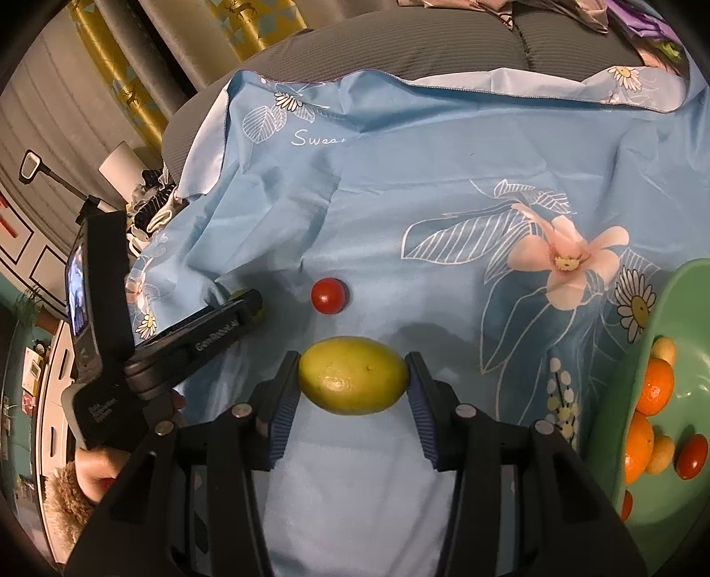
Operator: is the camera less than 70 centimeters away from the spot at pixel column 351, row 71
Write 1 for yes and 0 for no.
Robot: 1
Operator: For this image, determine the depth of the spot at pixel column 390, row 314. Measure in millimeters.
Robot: 199 millimeters, roughly.
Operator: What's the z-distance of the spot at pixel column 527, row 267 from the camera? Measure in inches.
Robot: That's 5.7 inches.
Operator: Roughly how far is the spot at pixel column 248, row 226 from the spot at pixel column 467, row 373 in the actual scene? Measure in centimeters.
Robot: About 30.0 centimeters, straight-line.
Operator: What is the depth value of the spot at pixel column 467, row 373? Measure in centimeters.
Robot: 15.8 centimeters or so.
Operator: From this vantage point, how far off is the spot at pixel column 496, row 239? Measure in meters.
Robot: Roughly 0.168 meters from the viewpoint.
